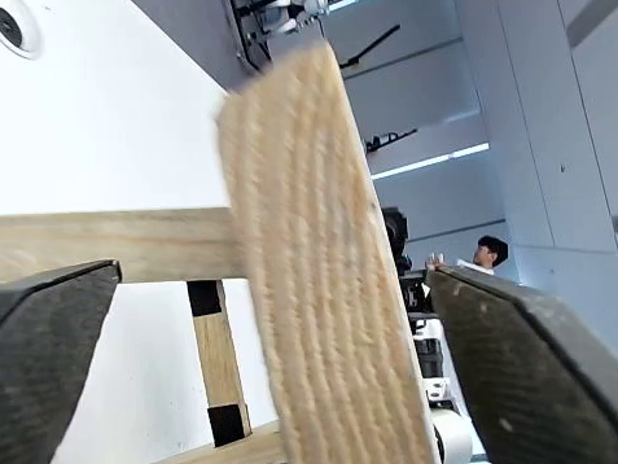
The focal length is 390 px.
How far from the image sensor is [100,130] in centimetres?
38.5

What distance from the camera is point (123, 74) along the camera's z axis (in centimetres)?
45.4

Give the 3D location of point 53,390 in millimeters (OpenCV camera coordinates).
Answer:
(-47, 29, 68)

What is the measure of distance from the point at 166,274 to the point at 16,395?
61mm

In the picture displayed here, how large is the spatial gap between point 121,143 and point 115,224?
34.0cm

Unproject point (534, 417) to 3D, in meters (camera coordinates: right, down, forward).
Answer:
(0.034, 0.028, 0.061)

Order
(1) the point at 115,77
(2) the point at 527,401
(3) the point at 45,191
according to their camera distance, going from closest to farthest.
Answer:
(2) the point at 527,401 < (3) the point at 45,191 < (1) the point at 115,77

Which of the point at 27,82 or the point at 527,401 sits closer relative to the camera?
the point at 527,401

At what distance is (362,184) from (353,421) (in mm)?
56

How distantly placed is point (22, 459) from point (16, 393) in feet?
0.037

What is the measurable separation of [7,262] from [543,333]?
13.5cm

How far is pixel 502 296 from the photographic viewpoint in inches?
2.81

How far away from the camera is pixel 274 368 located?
9.1 centimetres

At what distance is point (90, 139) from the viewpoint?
1.197ft

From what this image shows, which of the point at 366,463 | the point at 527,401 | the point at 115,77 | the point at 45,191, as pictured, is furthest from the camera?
the point at 115,77

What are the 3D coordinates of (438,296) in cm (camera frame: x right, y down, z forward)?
(2.9, 1.4, 8.9)

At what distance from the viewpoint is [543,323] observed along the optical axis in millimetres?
63

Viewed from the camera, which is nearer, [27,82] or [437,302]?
[437,302]

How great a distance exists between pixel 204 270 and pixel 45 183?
0.250 metres

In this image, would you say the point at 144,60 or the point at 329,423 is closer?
the point at 329,423

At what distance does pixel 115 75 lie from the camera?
0.438m

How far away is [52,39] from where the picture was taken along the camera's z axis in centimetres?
35.0

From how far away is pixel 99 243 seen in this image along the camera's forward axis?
116mm
